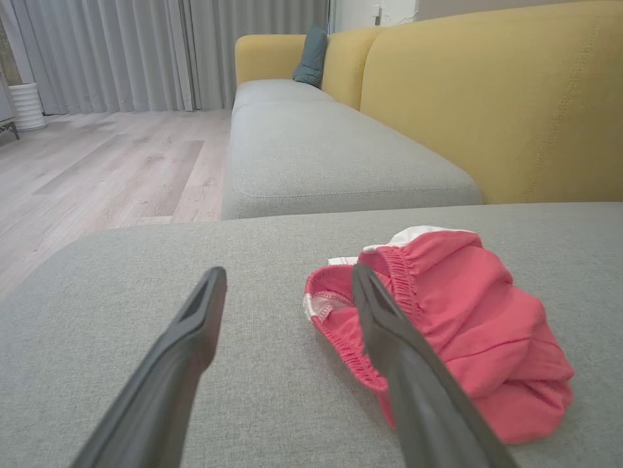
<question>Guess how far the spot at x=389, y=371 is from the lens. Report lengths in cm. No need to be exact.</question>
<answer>8cm</answer>
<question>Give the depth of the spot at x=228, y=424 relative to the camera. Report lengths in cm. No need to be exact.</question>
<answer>19cm</answer>
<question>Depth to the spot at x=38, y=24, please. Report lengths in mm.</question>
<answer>2800mm</answer>
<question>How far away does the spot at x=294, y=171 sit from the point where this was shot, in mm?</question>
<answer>673mm</answer>
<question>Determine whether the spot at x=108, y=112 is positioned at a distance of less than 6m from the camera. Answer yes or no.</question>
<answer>yes</answer>
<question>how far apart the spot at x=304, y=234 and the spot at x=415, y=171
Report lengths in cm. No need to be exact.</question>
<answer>40cm</answer>
